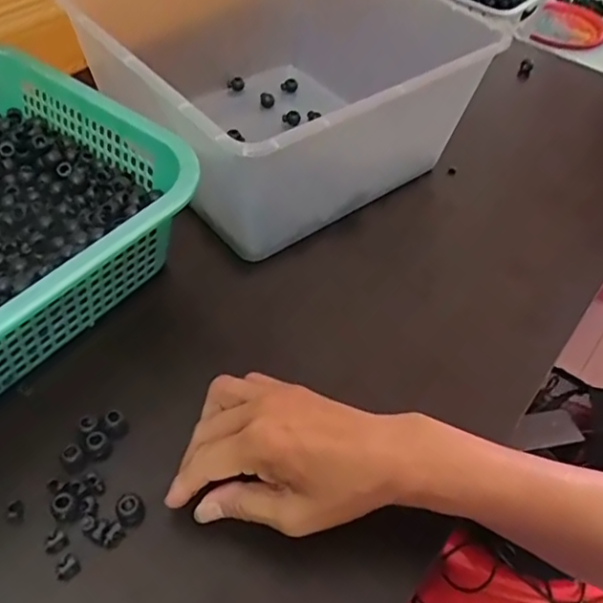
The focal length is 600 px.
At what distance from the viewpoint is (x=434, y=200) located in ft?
1.949

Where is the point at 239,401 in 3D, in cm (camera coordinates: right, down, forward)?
(-3.8, 6.1, 36.9)

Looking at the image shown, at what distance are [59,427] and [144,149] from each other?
0.216 m

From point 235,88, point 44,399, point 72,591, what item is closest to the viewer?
point 72,591

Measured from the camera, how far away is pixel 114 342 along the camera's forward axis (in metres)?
0.457

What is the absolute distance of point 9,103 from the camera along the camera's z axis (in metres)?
0.529

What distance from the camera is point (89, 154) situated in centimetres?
49.3

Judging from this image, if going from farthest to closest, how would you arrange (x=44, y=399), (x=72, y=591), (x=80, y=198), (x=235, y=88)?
1. (x=235, y=88)
2. (x=80, y=198)
3. (x=44, y=399)
4. (x=72, y=591)

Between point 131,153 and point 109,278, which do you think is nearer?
point 109,278

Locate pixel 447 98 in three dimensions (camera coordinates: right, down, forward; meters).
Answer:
(0.127, -0.177, 0.513)

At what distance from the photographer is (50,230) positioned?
459 millimetres

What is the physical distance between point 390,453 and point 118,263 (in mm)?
228

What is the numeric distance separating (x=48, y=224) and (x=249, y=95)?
304 mm

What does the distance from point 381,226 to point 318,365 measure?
14.4 cm

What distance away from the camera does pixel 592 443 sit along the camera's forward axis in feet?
2.409

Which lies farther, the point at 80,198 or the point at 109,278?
the point at 80,198

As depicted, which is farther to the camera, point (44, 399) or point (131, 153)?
point (131, 153)

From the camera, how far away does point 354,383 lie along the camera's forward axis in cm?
52.9

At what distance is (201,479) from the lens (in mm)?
342

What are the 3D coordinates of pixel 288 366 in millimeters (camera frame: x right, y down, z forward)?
(-11, 56, 516)

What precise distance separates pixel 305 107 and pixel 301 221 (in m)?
0.250

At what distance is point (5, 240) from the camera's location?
18.29 inches

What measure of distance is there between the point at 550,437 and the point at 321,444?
48.2 centimetres
